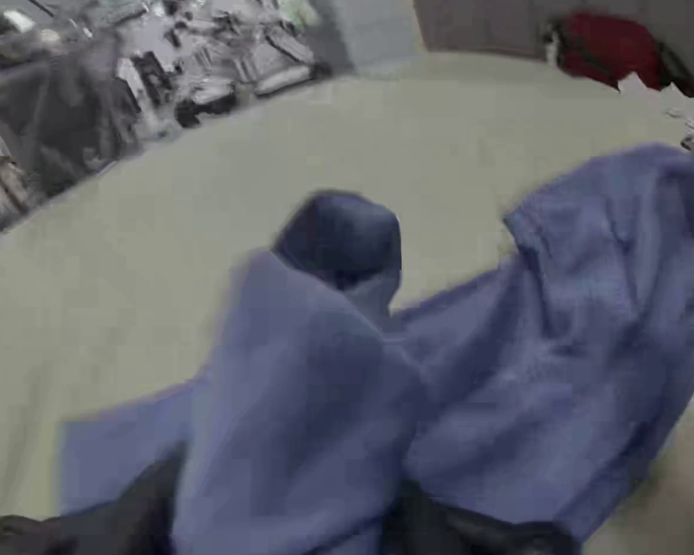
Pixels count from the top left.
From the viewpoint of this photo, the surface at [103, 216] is 45 cm away.
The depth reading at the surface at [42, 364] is 21 cm.
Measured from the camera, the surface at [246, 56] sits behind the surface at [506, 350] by 287 cm.
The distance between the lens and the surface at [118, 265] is 31 cm.
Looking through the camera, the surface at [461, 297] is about 20 cm away.
